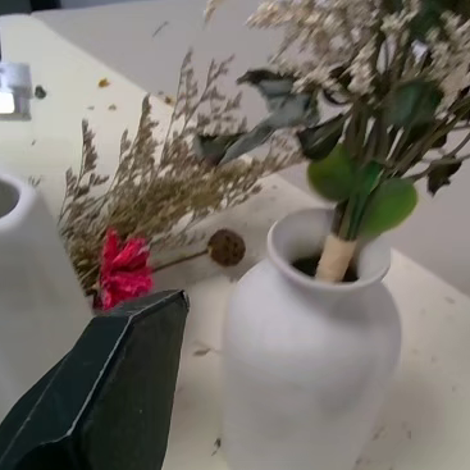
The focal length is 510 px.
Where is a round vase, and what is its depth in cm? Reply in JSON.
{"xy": [309, 359], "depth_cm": 20.1}
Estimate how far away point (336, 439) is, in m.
0.226
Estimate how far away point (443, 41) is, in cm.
15.0
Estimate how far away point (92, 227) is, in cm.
30.2
